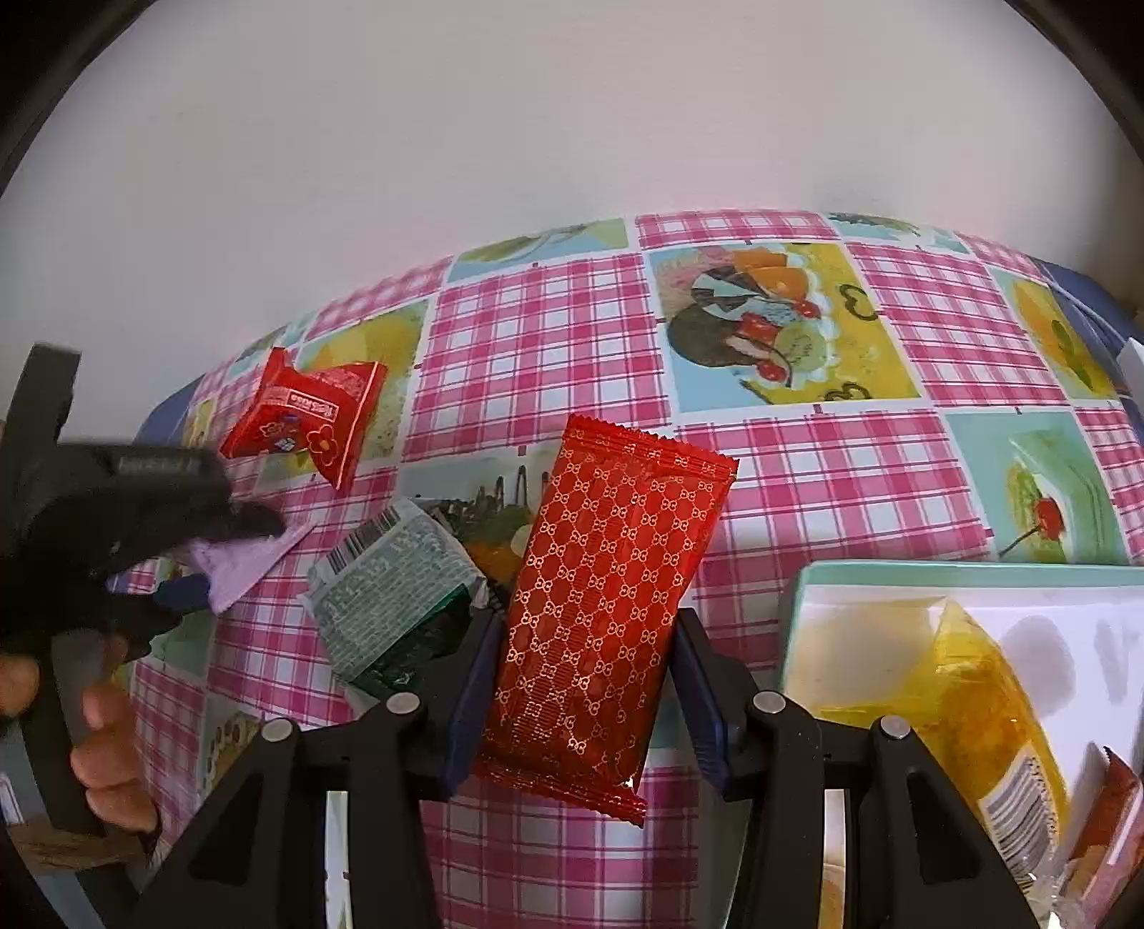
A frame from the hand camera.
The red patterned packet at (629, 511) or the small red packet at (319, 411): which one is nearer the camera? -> Pretty sure it's the red patterned packet.
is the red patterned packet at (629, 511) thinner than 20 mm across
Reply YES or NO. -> NO
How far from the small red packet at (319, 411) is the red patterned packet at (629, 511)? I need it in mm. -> I'd say 152 mm.
